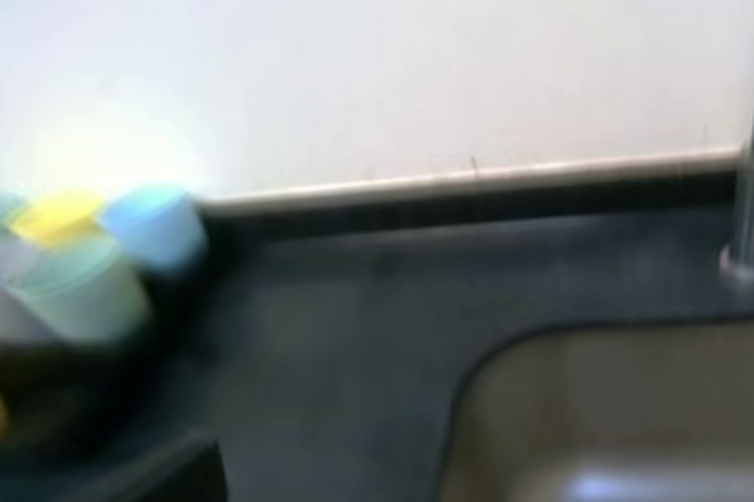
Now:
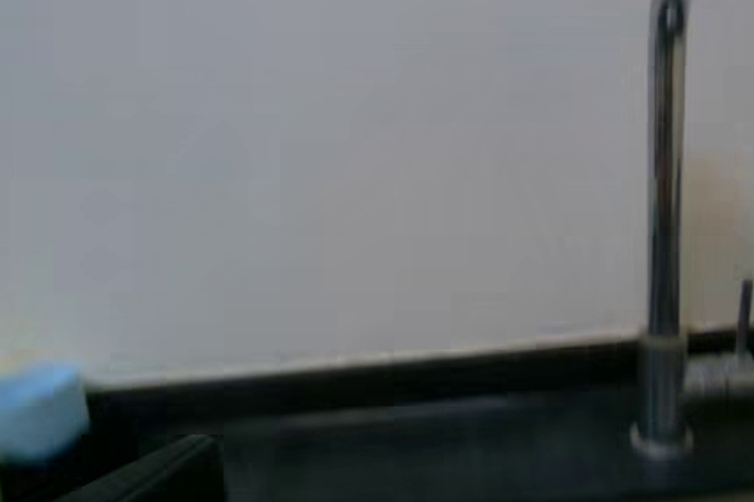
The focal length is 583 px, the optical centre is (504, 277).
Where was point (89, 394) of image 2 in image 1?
[200, 211]
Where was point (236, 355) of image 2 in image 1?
[328, 174]
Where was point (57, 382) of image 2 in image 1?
[169, 200]
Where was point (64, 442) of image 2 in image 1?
[188, 254]
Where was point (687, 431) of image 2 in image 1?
out of view
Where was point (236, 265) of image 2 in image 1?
[319, 81]
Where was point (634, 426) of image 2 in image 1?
[725, 249]
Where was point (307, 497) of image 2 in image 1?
[406, 307]
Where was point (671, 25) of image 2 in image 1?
out of view
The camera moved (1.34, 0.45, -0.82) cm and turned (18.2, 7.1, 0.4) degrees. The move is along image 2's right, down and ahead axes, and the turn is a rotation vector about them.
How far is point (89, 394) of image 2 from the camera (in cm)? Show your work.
Same point in image 1: (200, 211)
Lens distortion: small
With the camera's turn undone = (200, 211) rotated by (-18.2, -7.1, -0.4) degrees = (95, 403)
Disparity in y = 403 - 394 = 9 px, too small to triangulate
Estimated depth ≈ 53.3 cm
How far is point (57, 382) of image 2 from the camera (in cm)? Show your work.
Same point in image 1: (169, 200)
Lens distortion: small
With the camera's turn undone = (169, 200) rotated by (-18.2, -7.1, -0.4) degrees = (61, 391)
Disparity in y = 391 - 382 = 9 px, too small to triangulate
Estimated depth ≈ 49.3 cm
